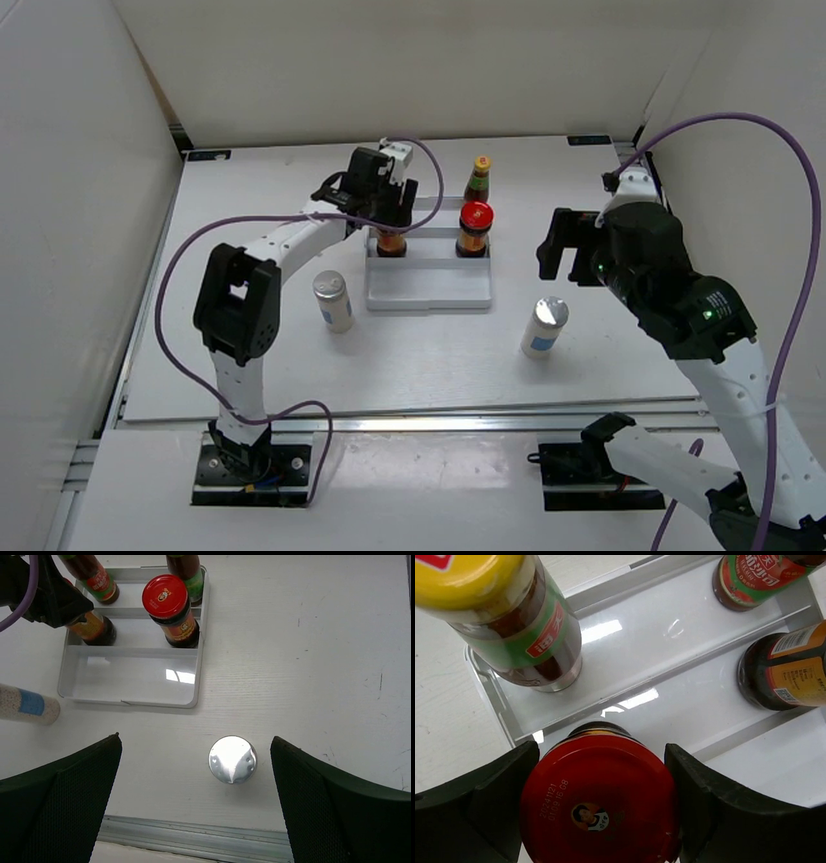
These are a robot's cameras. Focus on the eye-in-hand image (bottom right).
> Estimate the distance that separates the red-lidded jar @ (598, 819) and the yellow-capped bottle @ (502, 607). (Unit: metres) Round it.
0.08
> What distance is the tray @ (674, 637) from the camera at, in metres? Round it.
0.25
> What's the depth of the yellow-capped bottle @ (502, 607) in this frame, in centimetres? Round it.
7
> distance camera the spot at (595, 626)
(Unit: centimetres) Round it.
25
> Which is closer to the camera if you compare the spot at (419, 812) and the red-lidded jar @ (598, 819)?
spot at (419, 812)
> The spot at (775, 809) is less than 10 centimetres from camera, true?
Yes.
